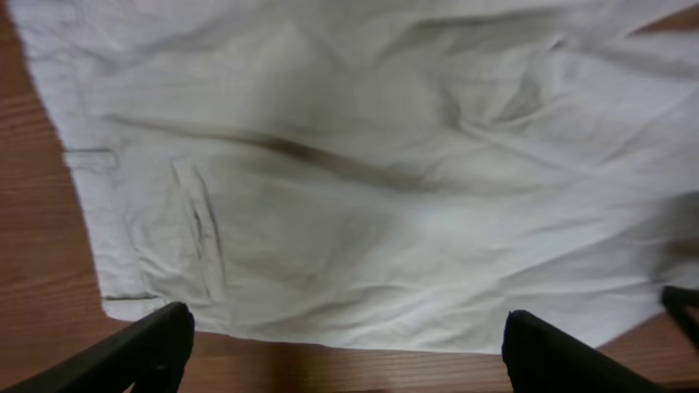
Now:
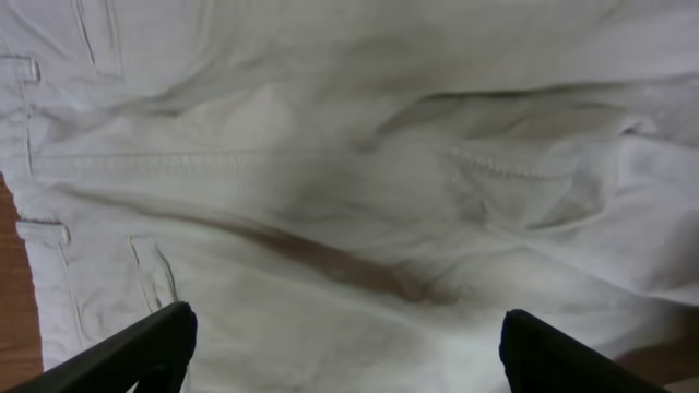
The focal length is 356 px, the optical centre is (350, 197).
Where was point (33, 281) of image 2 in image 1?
[82, 205]
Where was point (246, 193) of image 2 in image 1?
[270, 113]
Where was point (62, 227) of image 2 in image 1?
[110, 154]
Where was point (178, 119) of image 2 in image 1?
[209, 52]
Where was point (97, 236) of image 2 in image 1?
[140, 159]
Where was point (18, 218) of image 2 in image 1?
[64, 150]
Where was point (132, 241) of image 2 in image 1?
[174, 163]
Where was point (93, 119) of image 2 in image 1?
[133, 55]
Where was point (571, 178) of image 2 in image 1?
[522, 86]
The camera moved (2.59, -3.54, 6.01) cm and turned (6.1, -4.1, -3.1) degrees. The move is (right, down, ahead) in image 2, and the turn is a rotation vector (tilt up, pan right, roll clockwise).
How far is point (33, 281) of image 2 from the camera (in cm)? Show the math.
In image 1: (82, 205)
Lens distortion: small
Without the rotation = (82, 205) rotated by (-6.1, 4.1, 3.1) degrees = (118, 229)
Shift in x = 118 - 33 = 85 px
Pixels from centre = 118 - 350 = -232 px
Depth = (focal length * move right - pixels from centre * move ahead) / shift = (356 * 2.59 - (-232) * 6.01) / 85 = (922.04 - (-1394.32)) / 85 = 2316.36 / 85 = 27.3 cm
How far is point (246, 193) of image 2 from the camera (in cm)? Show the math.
In image 1: (270, 113)
Lens distortion: small
Without the rotation = (270, 113) rotated by (-6.1, 4.1, 3.1) degrees = (301, 150)
Shift in x = 301 - 246 = 55 px
Pixels from centre = 301 - 350 = -49 px
Depth = (focal length * move right - pixels from centre * move ahead) / shift = (356 * 2.59 - (-49) * 6.01) / 55 = (922.04 - (-294.49)) / 55 = 1216.53 / 55 = 22.1 cm
